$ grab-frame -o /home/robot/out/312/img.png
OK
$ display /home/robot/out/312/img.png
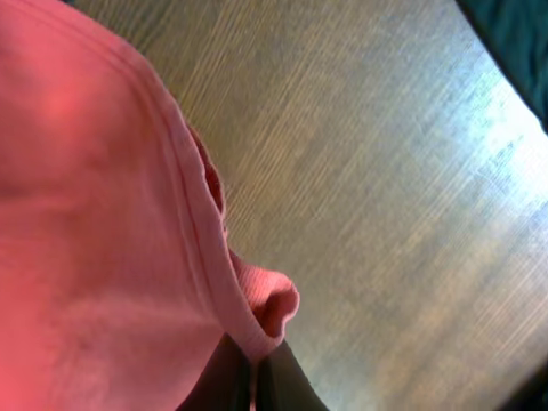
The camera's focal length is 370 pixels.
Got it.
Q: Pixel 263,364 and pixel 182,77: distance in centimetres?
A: Approximately 18.2 cm.
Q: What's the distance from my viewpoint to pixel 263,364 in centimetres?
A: Looks like 7.1 cm.
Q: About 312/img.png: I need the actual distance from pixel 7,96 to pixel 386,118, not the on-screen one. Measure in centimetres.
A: ~21.3 cm
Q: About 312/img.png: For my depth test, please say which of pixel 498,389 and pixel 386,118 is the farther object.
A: The farther one is pixel 498,389.
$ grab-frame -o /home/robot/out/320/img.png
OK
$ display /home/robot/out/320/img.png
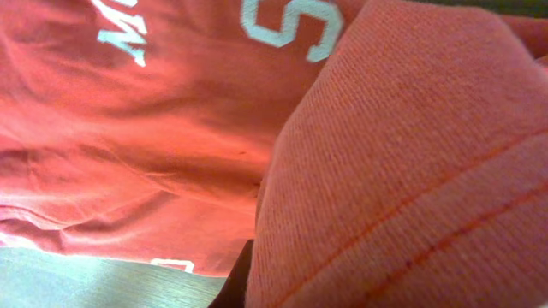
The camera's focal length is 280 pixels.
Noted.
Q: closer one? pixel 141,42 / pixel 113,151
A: Looks like pixel 141,42.
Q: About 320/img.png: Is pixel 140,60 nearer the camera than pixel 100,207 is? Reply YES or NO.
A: YES.
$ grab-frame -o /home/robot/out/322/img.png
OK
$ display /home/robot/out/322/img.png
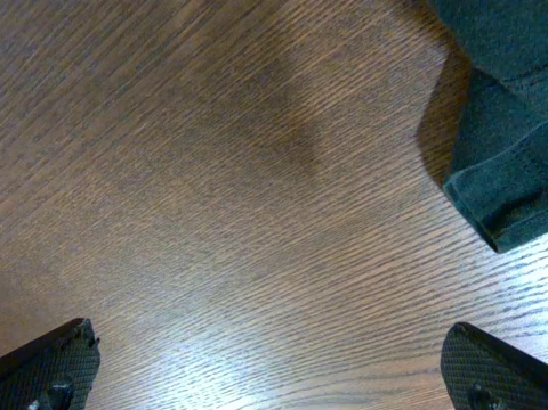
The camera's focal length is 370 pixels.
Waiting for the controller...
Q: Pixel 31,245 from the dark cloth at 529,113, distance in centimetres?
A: It comes to 21.9 cm.
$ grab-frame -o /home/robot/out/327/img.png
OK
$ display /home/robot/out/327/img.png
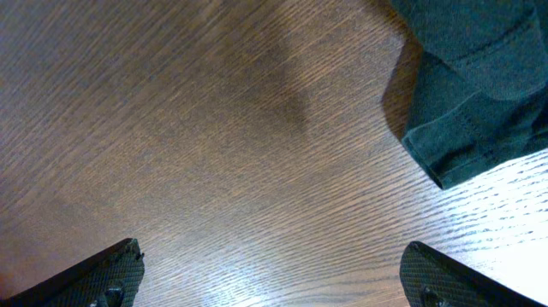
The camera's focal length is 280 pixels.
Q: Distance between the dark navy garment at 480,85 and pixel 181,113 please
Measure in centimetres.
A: About 13.7 cm, straight-line.
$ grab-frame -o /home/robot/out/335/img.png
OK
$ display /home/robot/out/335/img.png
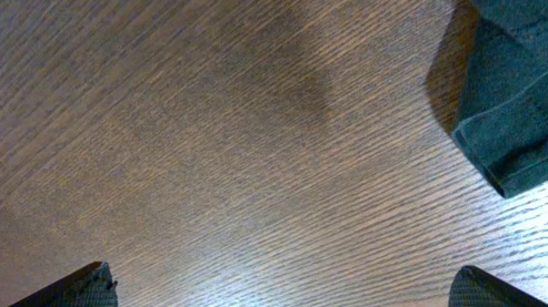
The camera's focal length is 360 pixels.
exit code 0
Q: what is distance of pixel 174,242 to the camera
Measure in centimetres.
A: About 18.6 cm.
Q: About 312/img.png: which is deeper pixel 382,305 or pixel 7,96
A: Looks like pixel 382,305.
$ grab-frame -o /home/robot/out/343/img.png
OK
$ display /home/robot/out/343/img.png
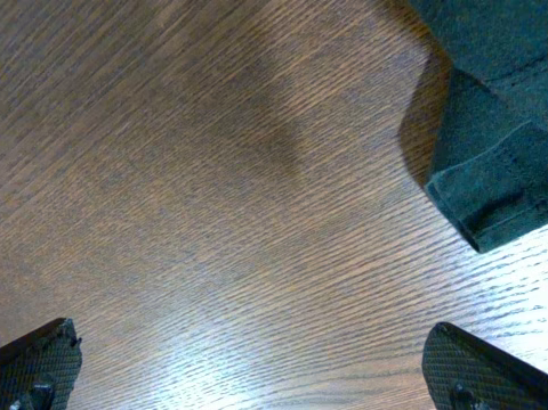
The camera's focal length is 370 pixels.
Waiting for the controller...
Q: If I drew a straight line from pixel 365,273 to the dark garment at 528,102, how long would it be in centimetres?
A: The distance is about 8.4 cm.
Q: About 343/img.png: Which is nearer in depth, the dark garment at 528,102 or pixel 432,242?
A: The closer one is the dark garment at 528,102.
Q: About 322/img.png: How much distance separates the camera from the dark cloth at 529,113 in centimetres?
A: The camera is 10.9 cm from the dark cloth at 529,113.
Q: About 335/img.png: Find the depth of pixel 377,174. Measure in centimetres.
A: 14.7 cm from the camera.
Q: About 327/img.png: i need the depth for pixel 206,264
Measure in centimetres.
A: It's roughly 19.7 cm from the lens.
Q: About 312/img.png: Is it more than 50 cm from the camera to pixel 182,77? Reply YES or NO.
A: NO.
